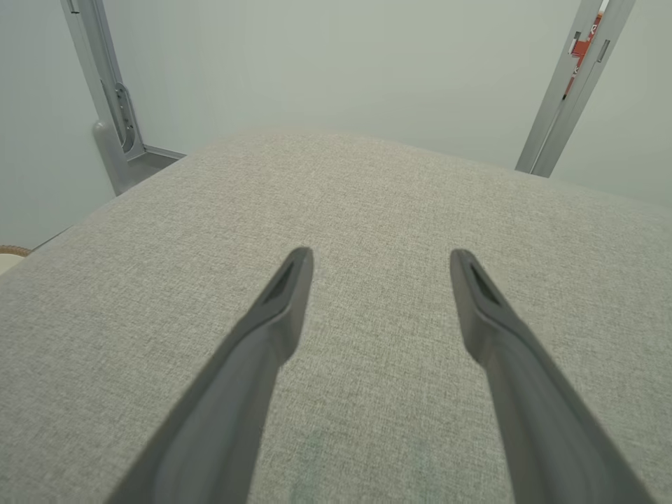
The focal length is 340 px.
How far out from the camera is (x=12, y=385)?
0.597ft

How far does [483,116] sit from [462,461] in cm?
64.5

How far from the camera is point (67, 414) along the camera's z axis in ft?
0.56

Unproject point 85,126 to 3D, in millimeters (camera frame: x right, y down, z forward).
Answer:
(-461, -232, 651)

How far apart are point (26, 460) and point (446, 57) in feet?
2.36

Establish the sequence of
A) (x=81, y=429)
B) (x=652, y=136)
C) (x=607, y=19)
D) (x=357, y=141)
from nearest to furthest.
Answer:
(x=81, y=429), (x=357, y=141), (x=607, y=19), (x=652, y=136)

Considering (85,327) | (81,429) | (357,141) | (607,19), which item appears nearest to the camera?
(81,429)

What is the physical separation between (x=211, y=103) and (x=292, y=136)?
1.717 ft

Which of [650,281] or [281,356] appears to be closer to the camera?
[281,356]

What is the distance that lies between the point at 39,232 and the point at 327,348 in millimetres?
691

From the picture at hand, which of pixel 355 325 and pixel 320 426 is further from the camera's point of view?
pixel 355 325

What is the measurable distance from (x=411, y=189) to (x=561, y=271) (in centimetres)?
14.9

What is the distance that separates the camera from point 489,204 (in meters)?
0.31

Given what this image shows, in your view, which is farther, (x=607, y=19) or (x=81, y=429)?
(x=607, y=19)

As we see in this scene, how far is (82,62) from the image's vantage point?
0.61 m

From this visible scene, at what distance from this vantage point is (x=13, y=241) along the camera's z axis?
0.61 m

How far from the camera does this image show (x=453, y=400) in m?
0.17

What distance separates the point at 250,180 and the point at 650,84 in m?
0.66

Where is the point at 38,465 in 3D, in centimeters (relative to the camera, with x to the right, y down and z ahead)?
(-13.1, 9.4, 15.7)

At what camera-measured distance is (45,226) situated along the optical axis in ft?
2.12

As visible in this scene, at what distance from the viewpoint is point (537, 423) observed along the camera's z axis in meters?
0.06

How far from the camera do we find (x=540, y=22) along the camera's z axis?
0.52 meters

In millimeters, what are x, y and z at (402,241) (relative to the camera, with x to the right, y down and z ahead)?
(52, -8, 263)
